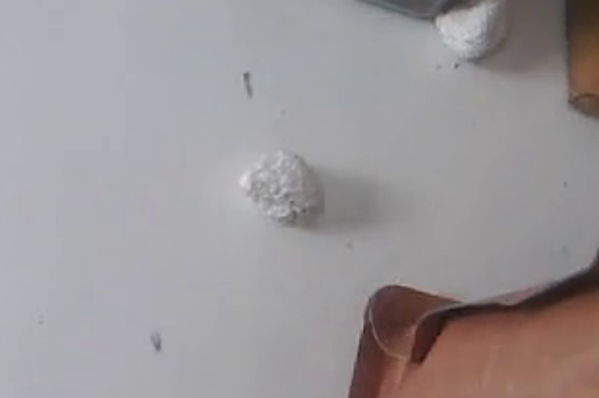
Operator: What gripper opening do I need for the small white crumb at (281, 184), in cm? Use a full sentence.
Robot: The small white crumb at (281, 184) measures 2.1cm across.
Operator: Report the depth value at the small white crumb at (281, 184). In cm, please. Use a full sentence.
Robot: The small white crumb at (281, 184) has a depth from the camera of 24.1cm.
